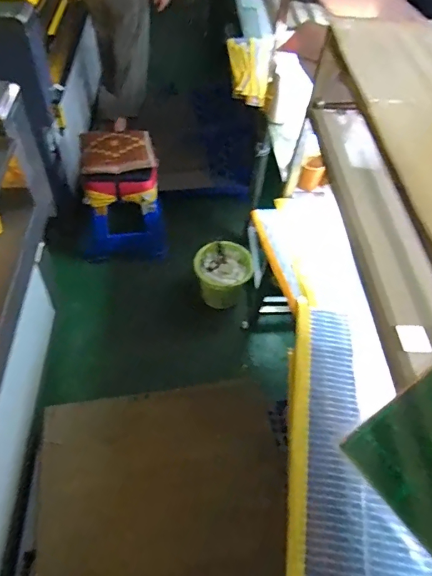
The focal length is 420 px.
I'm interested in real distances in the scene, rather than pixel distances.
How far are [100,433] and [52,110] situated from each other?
52.28 inches

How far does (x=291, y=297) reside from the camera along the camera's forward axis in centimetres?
112.1

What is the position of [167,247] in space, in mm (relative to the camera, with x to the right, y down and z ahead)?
(-256, -215, 2194)

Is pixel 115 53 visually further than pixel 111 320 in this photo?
Yes

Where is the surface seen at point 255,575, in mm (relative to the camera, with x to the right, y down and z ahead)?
(109, 803, 1160)

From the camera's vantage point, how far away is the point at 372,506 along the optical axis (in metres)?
0.823

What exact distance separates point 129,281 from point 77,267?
260 mm

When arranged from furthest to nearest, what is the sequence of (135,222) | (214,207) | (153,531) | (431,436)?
(214,207) → (135,222) → (153,531) → (431,436)

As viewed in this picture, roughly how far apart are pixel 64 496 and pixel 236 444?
0.600 meters

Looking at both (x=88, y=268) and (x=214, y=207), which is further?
(x=214, y=207)

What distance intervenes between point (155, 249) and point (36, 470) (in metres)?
1.100

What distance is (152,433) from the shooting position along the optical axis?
1.465 meters

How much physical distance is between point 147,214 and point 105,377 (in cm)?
78.5

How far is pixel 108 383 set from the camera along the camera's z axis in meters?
1.935

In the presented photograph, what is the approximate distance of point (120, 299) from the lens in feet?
6.753

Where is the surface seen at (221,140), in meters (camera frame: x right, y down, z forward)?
(0.033, -0.915, 2.583)

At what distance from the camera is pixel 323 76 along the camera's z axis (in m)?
1.054

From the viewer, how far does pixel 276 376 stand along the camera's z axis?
61.90 inches

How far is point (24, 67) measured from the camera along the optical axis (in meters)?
1.568

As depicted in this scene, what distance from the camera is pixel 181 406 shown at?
150.6 centimetres

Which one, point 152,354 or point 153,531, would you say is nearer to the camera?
point 153,531

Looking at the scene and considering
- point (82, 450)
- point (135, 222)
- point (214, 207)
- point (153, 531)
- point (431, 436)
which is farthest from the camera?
point (214, 207)

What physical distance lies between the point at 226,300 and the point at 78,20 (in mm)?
1782
